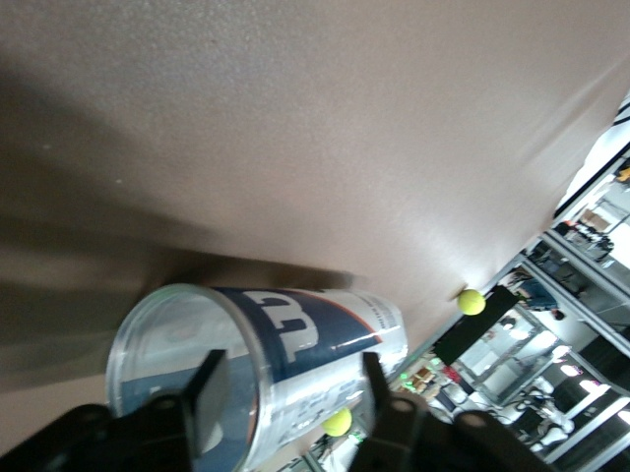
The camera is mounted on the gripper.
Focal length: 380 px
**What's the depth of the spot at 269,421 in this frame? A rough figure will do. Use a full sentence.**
From the viewpoint of this photo, the spot at 269,421 is 13cm away.

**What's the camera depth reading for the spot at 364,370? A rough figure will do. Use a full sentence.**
The distance between the lens and the spot at 364,370 is 14cm.

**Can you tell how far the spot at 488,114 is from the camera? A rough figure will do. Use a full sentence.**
The depth of the spot at 488,114 is 26cm.

